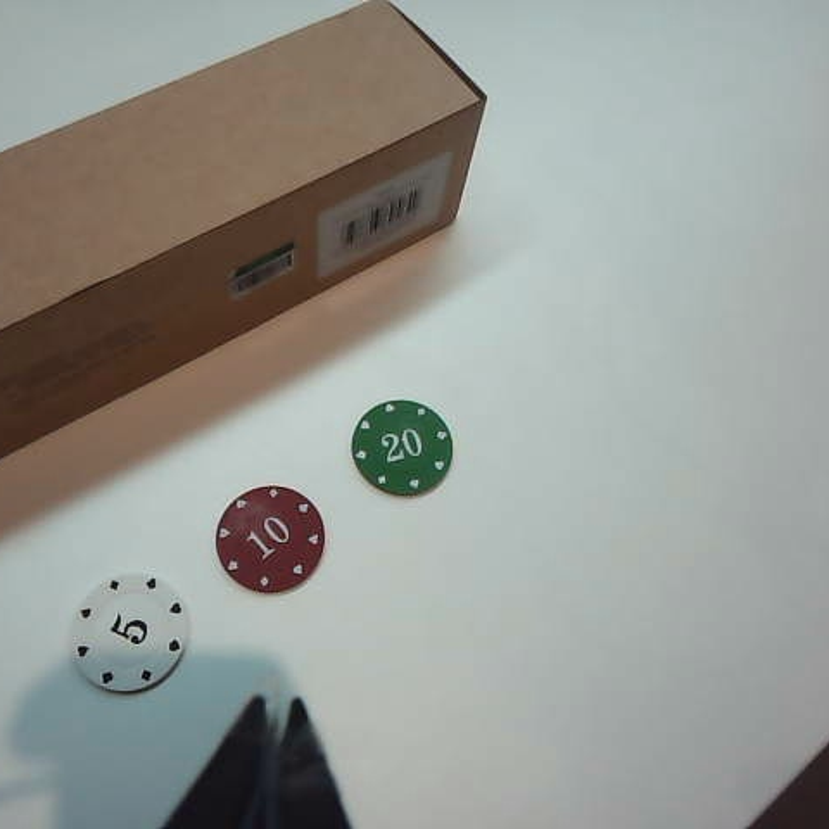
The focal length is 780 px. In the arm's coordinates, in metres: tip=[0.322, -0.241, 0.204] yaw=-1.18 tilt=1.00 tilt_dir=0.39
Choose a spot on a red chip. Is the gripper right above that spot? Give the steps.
Red chip: pixel (270, 537)
Where the gripper would land: (314, 798)
Offset right in the picture ≈ -0.019 m
Offset up in the picture ≈ 0.083 m
Picture right, in the arm's axes = (cos(yaw), sin(yaw)) = (cos(-1.18), sin(-1.18)) = (0.381, -0.925)
Picture up, in the arm's axes = (-sin(yaw), cos(yaw)) = (0.925, 0.381)
Move = offset right × picture right + offset up × picture up = -0.019 × (0.381, -0.925) + 0.083 × (0.925, 0.381) = (0.070, 0.049) m
Target = tip + move = (0.322, -0.241) + (0.070, 0.049) = (0.392, -0.192) m
Distance to move = √(0.070² + 0.049²) = 0.085 m
Lined up (within 0.02 m)? 0.085 ≥ 0.02, so no
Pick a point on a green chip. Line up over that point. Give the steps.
Green chip: pixel (403, 448)
Where the gripper would land: (314, 798)
Offset right in the picture ≈ 0.030 m
Offset up in the picture ≈ 0.121 m
Picture right, in the arm's axes = (cos(yaw), sin(yaw)) = (cos(-1.18), sin(-1.18)) = (0.381, -0.925)
Picture up, in the arm's axes = (-sin(yaw), cos(yaw)) = (0.925, 0.381)
Move = offset right × picture right + offset up × picture up = 0.030 × (0.381, -0.925) + 0.121 × (0.925, 0.381) = (0.123, 0.018) m
Target = tip + move = (0.322, -0.241) + (0.123, 0.018) = (0.445, -0.223) m
Distance to move = √(0.123² + 0.018²) = 0.124 m
Lined up before moving (within 0.02 m)? 0.124 ≥ 0.02, so no
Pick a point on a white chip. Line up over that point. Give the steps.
White chip: pixel (130, 632)
Where the gripper would land: (314, 798)
Offset right in the picture ≈ -0.064 m
Offset up in the picture ≈ 0.049 m
Picture right, in the arm's axes = (cos(yaw), sin(yaw)) = (cos(-1.18), sin(-1.18)) = (0.381, -0.925)
Picture up, in the arm's axes = (-sin(yaw), cos(yaw)) = (0.925, 0.381)
Move = offset right × picture right + offset up × picture up = -0.064 × (0.381, -0.925) + 0.049 × (0.925, 0.381) = (0.021, 0.078) m
Target = tip + move = (0.322, -0.241) + (0.021, 0.078) = (0.343, -0.163) m
Distance to move = √(0.021² + 0.078²) = 0.081 m
Lined up before moving (within 0.02 m)? 0.081 ≥ 0.02, so no
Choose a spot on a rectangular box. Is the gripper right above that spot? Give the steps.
Rectangular box: pixel (111, 242)
Where the gripper would land: (314, 798)
Offset right in the picture ≈ -0.069 m
Offset up in the picture ≈ 0.156 m
Picture right, in the arm's axes = (cos(yaw), sin(yaw)) = (cos(-1.18), sin(-1.18)) = (0.381, -0.925)
Picture up, in the arm's axes = (-sin(yaw), cos(yaw)) = (0.925, 0.381)
Move = offset right × picture right + offset up × picture up = -0.069 × (0.381, -0.925) + 0.156 × (0.925, 0.381) = (0.118, 0.123) m
Target = tip + move = (0.322, -0.241) + (0.118, 0.123) = (0.440, -0.118) m
Distance to move = √(0.118² + 0.123²) = 0.170 m
Lined up (within 0.02 m)? 0.170 ≥ 0.02, so no
